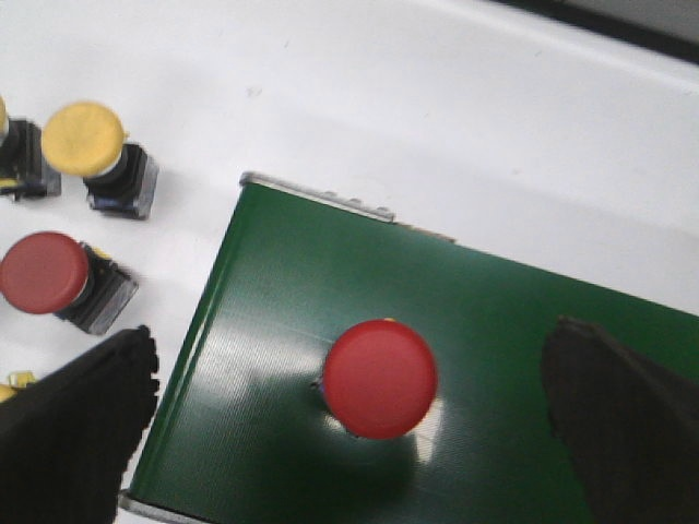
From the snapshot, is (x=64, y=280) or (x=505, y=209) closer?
(x=64, y=280)

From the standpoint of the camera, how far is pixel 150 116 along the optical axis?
0.342 m

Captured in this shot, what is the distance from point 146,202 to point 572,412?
0.280m

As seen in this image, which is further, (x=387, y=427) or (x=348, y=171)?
(x=348, y=171)

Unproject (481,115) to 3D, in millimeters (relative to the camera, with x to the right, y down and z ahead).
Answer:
(87, -82, 358)

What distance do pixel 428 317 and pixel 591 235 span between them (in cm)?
14.8

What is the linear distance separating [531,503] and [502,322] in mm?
79

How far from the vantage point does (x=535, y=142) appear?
355 millimetres

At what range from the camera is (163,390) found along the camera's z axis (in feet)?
0.978

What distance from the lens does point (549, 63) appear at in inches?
14.64

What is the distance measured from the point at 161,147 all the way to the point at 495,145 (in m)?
0.214

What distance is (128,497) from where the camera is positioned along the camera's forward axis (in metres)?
0.226

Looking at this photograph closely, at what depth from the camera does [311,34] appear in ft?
1.197

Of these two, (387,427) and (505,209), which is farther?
(505,209)

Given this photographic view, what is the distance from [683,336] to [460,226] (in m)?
0.130

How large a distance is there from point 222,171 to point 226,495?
18.6 cm

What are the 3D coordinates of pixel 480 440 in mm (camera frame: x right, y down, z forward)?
(58, 91, 241)

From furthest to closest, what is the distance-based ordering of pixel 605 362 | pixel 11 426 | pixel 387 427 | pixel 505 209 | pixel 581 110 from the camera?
1. pixel 581 110
2. pixel 505 209
3. pixel 387 427
4. pixel 605 362
5. pixel 11 426

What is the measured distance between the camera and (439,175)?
0.344 meters

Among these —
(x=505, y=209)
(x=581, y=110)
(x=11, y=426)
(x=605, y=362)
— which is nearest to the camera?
(x=11, y=426)

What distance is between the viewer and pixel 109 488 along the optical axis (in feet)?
0.269

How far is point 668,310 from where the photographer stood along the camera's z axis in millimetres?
259

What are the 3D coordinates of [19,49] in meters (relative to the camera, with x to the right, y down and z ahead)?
(-0.212, -0.120, 0.345)
